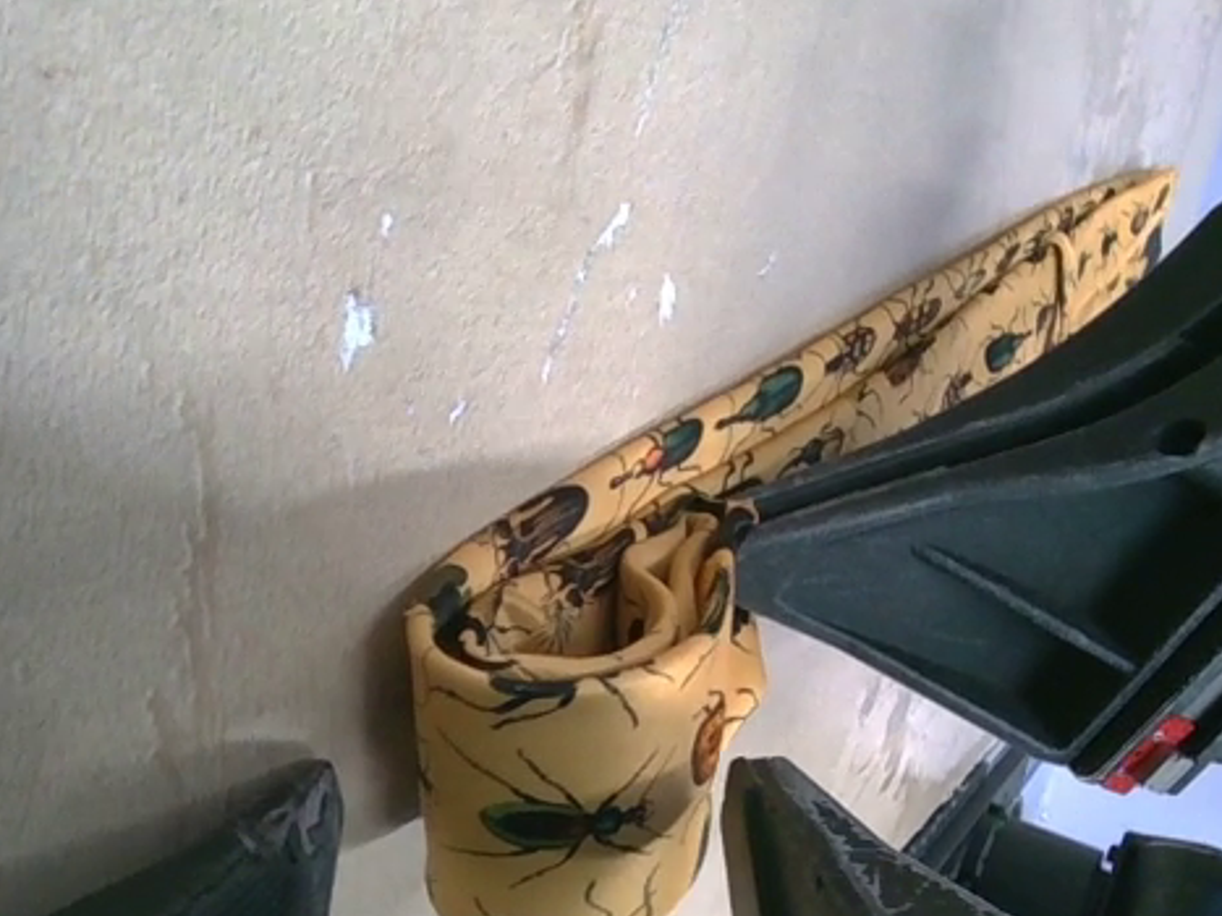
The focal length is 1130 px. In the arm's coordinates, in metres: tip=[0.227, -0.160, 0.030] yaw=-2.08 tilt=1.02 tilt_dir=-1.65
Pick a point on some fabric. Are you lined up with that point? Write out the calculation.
Fabric: pixel (558, 689)
Where the gripper would land if lowered straight down: (552, 784)
Offset right in the image: about -0.002 m
Offset up in the image: about 0.016 m
Image right, in the arm's axes = (cos(yaw), sin(yaw)) = (cos(-2.08), sin(-2.08)) = (-0.487, -0.873)
Image up, in the arm's axes = (-sin(yaw), cos(yaw)) = (0.873, -0.487)
Move = offset right * image right + offset up * image up = -0.002 * (-0.487, -0.873) + 0.016 * (0.873, -0.487) = (0.015, -0.006) m
Goal = tip + move = (0.227, -0.160) + (0.015, -0.006) = (0.242, -0.166) m
Length of the move = sqrt(0.015^2 + (-0.006)^2) = 0.016 m
Lined up (within 0.02 m)? 0.016 < 0.02, so yes
